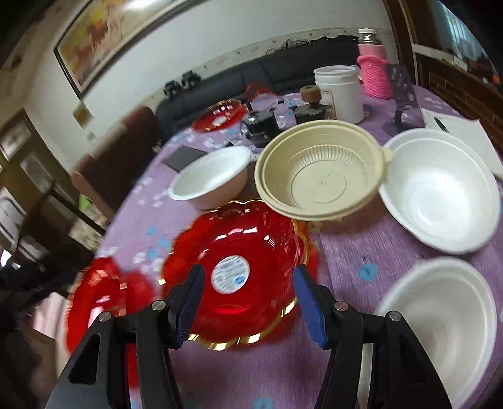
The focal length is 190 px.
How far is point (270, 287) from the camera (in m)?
0.177
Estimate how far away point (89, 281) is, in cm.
24.3
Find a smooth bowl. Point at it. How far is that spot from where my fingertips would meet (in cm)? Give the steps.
Where the fingertips would meet: at (249, 270), depth ≈ 12.9 cm
Smooth bowl: at (201, 175), depth ≈ 31.3 cm
Forward = object depth - fingertip depth = 31.3 - 12.9 = 18.4 cm
Right of the fingertips ≈ -7.9 cm
Down from the fingertips ≈ -10.7 cm
Total distance = √(forward² + right² + down²) = √(18.4² + (-7.9)² + (-10.7)²) = 22.7 cm
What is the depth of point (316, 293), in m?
0.084
